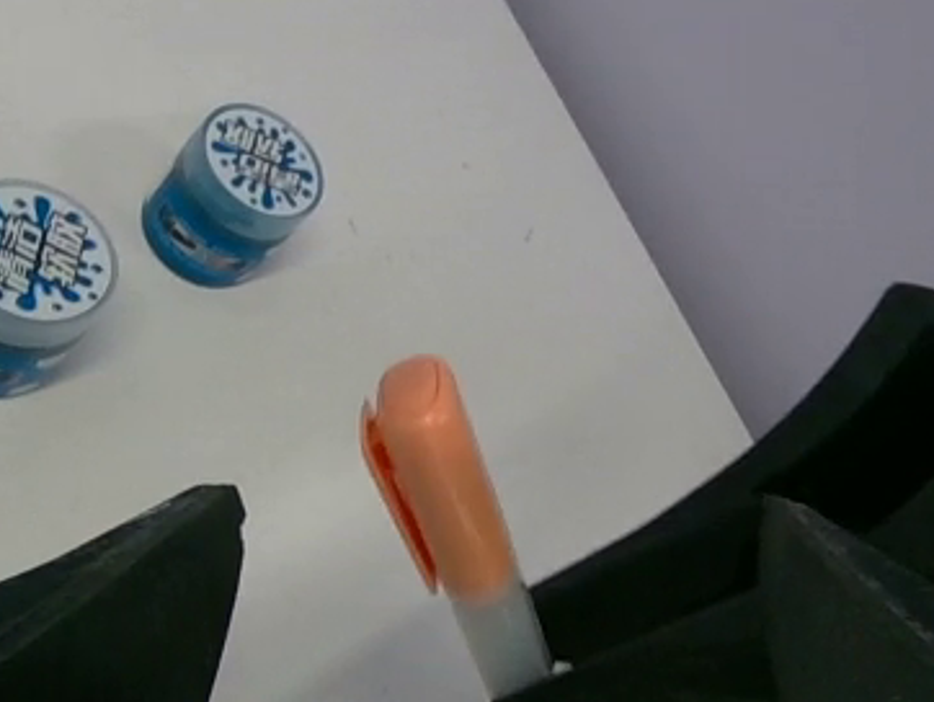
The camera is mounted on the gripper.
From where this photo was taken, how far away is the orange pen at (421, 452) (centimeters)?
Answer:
It's about 17.3 centimetres away.
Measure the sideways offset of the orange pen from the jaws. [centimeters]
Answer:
Looks like 1.3 centimetres to the left.
